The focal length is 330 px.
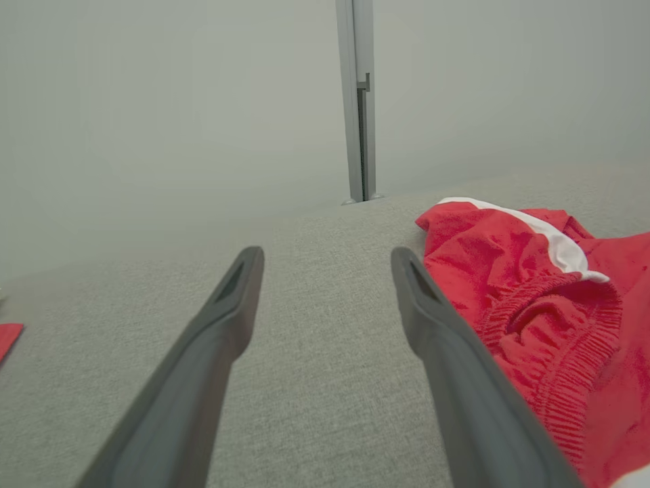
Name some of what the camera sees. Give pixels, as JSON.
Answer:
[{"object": "garment", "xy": [615, 324]}]

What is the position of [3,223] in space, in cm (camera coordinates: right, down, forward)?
(-62.8, -4.0, 63.9)

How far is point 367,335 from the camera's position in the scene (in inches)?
9.52

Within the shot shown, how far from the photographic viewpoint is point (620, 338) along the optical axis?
185mm

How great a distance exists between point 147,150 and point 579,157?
1.031 m

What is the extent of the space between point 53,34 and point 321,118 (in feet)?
1.523

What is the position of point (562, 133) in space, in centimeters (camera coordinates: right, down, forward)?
(59.5, -27.6, 78.6)

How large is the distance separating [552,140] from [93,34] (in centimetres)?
99.2

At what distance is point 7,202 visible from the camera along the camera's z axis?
24.55 inches

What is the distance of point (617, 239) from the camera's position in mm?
268

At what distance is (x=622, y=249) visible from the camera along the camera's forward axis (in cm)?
26.0

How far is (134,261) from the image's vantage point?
1.291 ft

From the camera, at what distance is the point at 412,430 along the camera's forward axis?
0.185 m

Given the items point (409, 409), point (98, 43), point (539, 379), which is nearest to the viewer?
point (539, 379)

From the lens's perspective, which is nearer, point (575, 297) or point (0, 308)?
point (575, 297)

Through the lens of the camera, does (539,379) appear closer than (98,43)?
Yes

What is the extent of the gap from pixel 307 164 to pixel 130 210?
37.4 centimetres

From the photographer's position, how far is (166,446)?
0.181ft
